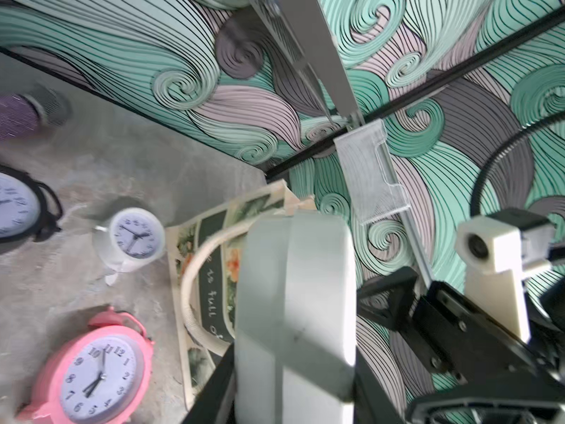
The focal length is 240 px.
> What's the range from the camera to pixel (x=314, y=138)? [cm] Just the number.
84.2
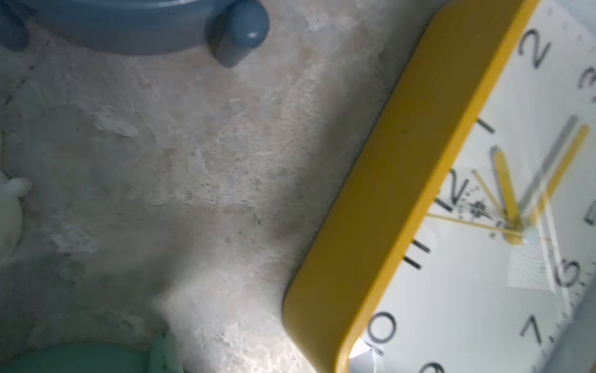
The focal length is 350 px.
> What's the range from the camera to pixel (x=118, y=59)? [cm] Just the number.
11.4
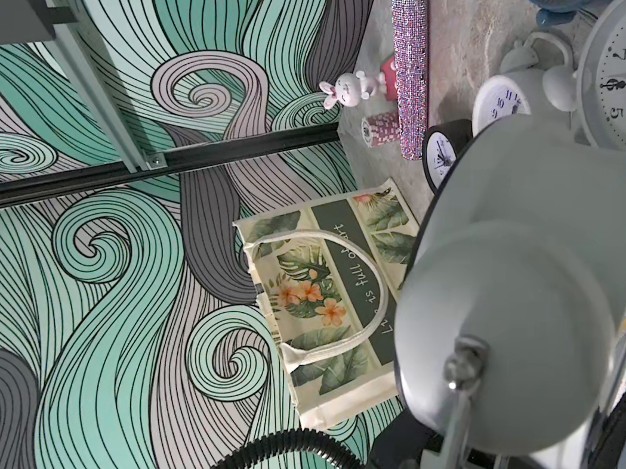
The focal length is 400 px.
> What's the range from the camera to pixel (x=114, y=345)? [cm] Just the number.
83.8
